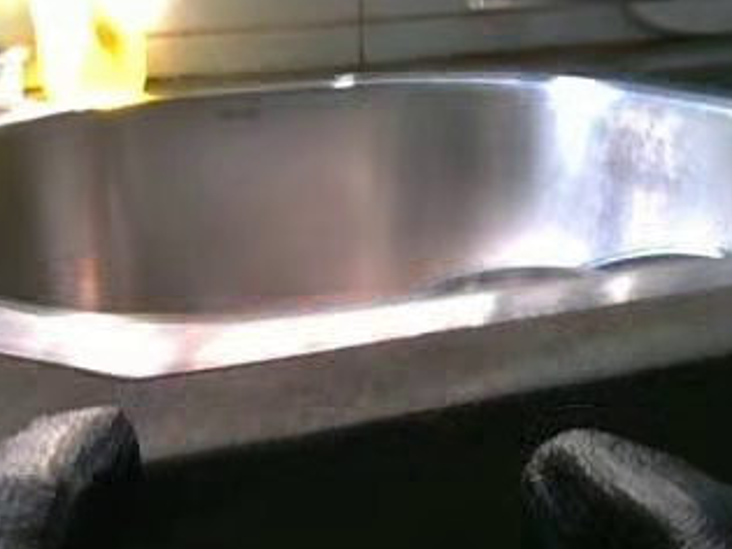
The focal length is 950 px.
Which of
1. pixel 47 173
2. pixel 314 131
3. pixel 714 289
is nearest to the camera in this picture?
pixel 714 289

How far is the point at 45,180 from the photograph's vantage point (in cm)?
61.5

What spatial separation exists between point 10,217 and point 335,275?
0.27 meters

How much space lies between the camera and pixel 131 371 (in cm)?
21.9

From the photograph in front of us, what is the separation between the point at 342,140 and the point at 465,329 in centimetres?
51.0

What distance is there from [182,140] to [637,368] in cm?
52.7

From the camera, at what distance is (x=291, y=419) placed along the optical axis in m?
0.20

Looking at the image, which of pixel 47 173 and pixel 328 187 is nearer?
pixel 47 173

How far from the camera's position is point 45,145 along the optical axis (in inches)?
24.44

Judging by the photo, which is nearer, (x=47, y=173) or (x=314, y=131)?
(x=47, y=173)

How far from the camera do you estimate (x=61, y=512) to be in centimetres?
7.1

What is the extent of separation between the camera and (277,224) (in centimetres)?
73.4

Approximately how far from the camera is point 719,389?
0.23 metres

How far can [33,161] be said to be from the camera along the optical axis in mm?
607

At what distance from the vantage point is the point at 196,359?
8.84 inches

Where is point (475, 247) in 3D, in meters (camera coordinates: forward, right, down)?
(0.744, 0.082, -0.019)

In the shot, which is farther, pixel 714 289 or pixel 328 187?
pixel 328 187

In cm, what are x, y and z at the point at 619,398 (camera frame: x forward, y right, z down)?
(21.6, 5.6, 2.8)

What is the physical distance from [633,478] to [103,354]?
6.61 inches

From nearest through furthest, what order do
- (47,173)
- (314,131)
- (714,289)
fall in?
(714,289)
(47,173)
(314,131)

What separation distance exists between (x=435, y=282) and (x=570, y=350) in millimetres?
529

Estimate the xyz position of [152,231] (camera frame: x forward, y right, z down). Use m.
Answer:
(0.686, -0.157, -0.031)
